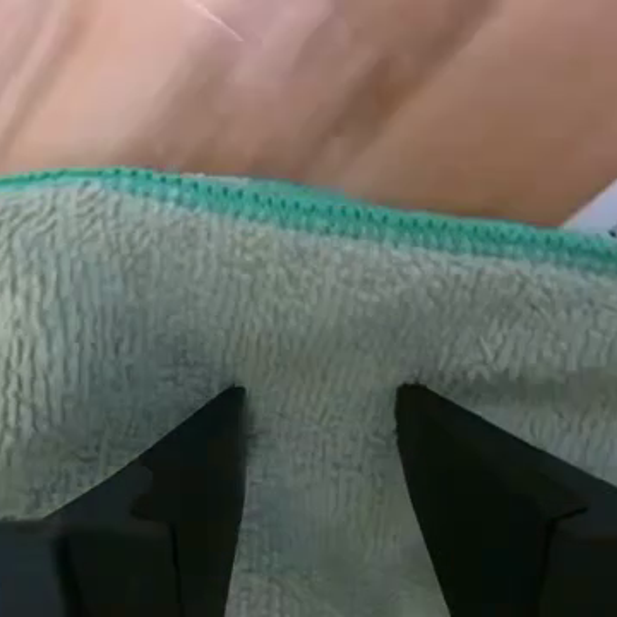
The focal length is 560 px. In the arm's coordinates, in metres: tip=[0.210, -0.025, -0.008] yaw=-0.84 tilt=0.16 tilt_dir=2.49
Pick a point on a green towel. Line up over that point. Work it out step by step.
Green towel: pixel (317, 412)
Spot straight below the gripper: (319, 408)
Error right in the image ≈ -0.001 m
Error up in the image ≈ -0.001 m
Image right, in the arm's axes = (cos(yaw), sin(yaw)) = (cos(-0.84), sin(-0.84)) = (0.667, -0.745)
Image up, in the arm's axes = (-sin(yaw), cos(yaw)) = (0.745, 0.667)
Move = error right × image right + error up × image up = -0.001 × (0.667, -0.745) + (-0.001) × (0.745, 0.667) = (-0.001, 0.000) m
New position = tip + move = (0.210, -0.025) + (-0.001, 0.000) = (0.209, -0.025) m
Distance to move = √((-0.001)² + 0.000²) = 0.001 m
Lined up to begin with (within 0.02 m)? 0.001 < 0.02, so yes
